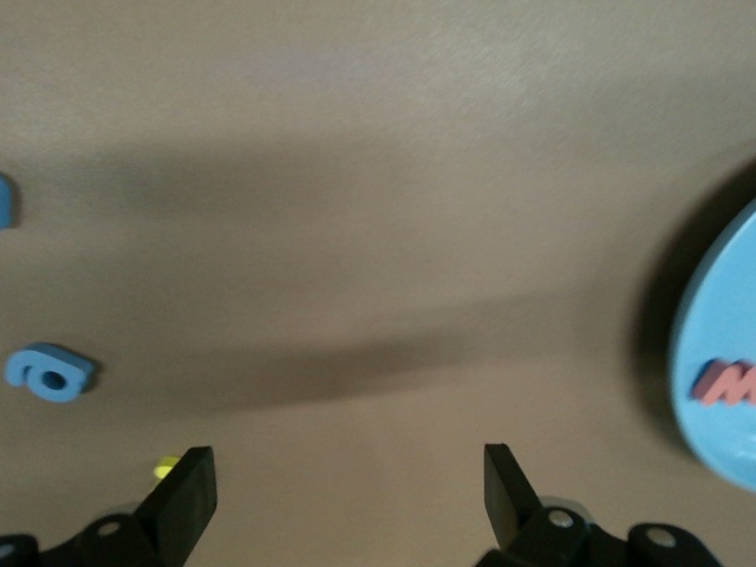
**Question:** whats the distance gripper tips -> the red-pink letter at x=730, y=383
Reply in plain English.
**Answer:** Measured at the fingertips, my distance to the red-pink letter at x=730, y=383 is 0.205 metres.

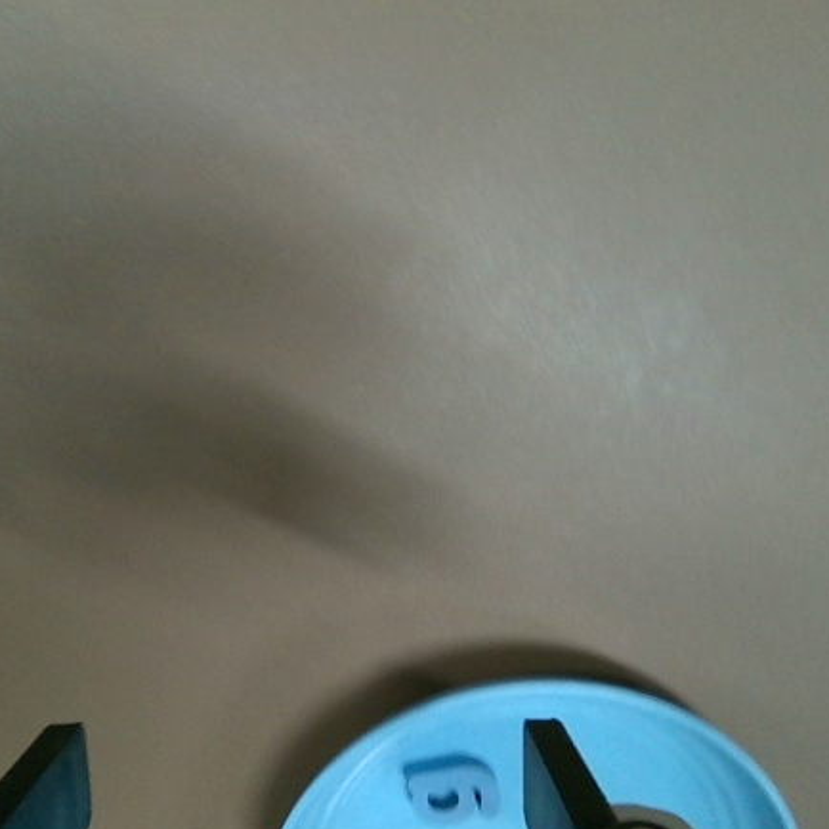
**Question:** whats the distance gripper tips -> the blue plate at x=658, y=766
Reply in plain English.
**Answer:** Measured at the fingertips, my distance to the blue plate at x=658, y=766 is 0.169 metres.

